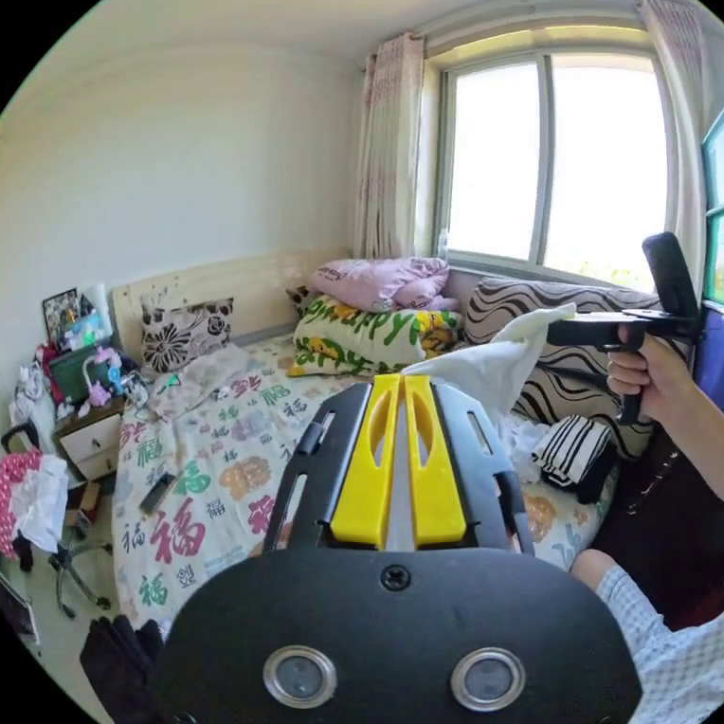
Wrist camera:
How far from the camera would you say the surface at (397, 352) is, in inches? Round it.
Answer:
Somewhere near 66 in.
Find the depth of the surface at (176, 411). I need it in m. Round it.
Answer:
Its depth is about 1.58 m.
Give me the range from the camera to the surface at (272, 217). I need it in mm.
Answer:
The surface at (272, 217) sits about 2449 mm away.
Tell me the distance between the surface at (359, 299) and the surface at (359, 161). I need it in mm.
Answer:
It comes to 1589 mm.
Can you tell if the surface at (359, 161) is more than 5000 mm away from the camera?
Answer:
no
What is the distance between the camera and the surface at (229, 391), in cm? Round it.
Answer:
The camera is 181 cm from the surface at (229, 391).
